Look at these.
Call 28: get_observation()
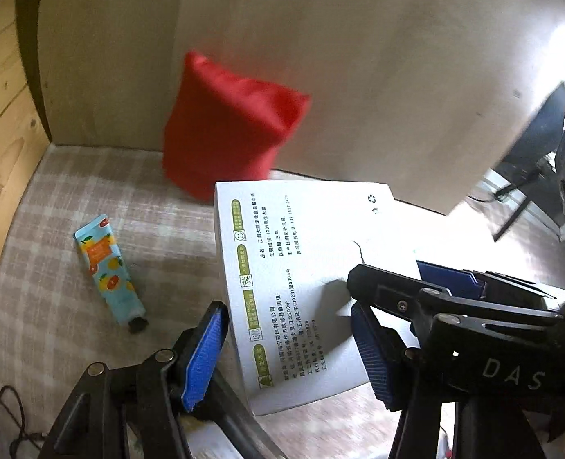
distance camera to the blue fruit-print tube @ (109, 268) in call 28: 15.7 cm
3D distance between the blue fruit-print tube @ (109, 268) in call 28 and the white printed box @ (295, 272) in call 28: 14.3 cm
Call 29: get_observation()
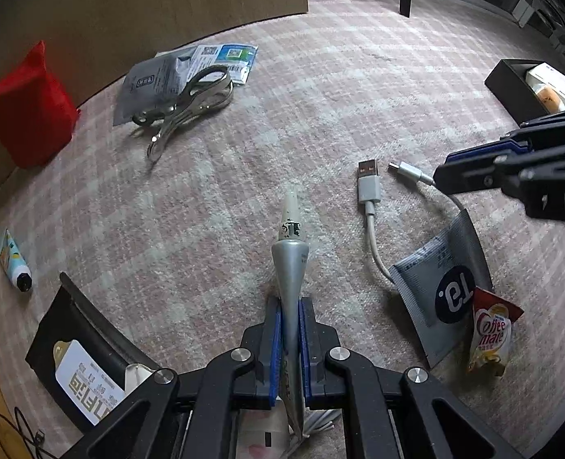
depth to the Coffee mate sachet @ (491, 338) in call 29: 10.3 cm
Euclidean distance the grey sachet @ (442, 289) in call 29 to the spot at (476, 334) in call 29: 4.4 cm
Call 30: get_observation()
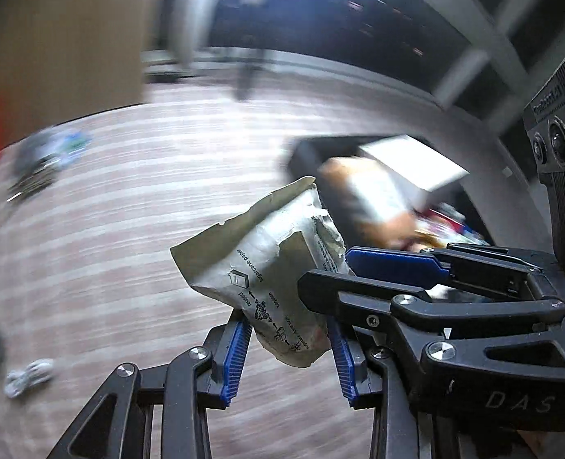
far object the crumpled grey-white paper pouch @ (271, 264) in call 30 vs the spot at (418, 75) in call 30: the spot at (418, 75) in call 30
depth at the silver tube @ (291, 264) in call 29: 10.4 cm
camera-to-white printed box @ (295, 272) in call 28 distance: 11.7 cm
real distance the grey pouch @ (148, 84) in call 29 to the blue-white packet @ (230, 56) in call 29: 7.0 cm
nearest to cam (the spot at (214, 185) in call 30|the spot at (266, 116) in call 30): the spot at (214, 185) in call 30
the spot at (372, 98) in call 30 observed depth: 49.1 cm
